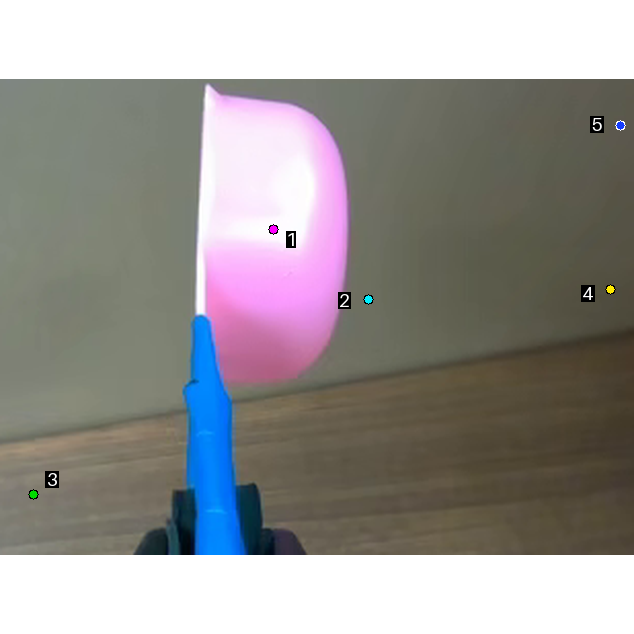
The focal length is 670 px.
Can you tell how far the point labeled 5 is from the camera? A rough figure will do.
18 inches
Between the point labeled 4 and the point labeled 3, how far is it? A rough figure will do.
20 inches
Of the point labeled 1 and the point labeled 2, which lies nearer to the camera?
the point labeled 1
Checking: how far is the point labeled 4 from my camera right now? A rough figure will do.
23 inches
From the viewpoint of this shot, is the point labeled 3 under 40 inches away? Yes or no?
yes
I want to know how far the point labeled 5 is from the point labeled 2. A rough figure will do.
8 inches
